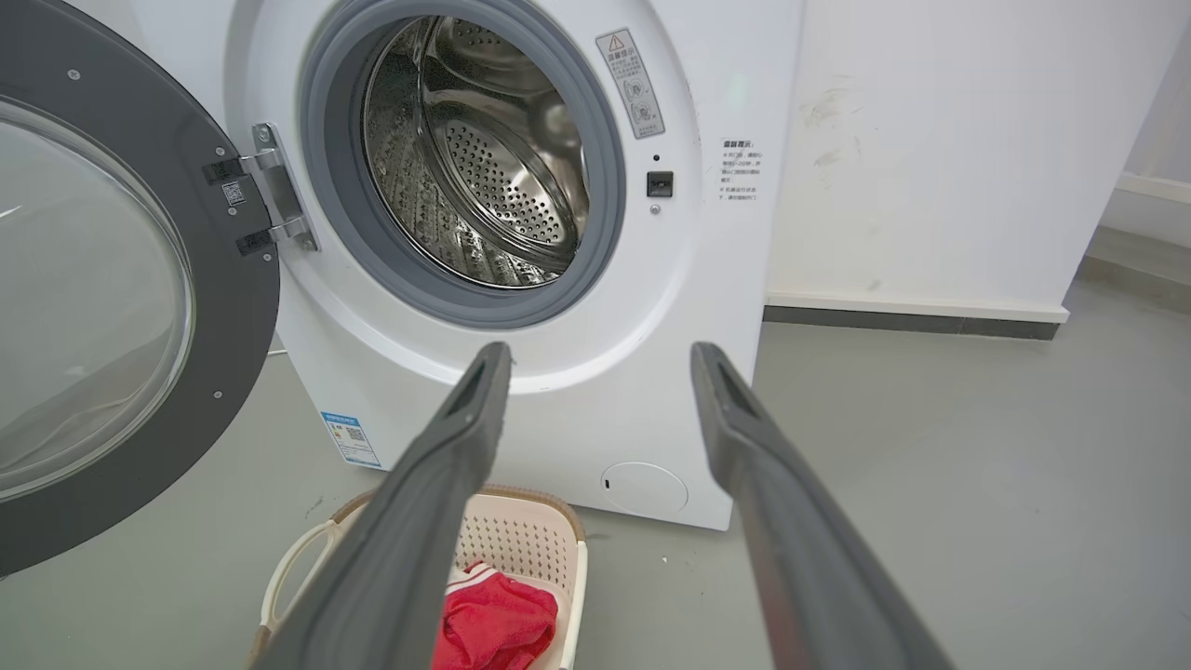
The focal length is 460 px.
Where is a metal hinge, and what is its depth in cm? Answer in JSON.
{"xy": [262, 164], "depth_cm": 47.4}
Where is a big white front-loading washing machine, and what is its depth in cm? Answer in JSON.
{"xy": [452, 173], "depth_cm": 84.7}
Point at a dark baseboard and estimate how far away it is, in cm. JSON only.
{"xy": [783, 314], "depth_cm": 105.4}
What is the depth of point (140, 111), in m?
0.374
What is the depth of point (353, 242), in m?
0.526
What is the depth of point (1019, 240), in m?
0.857
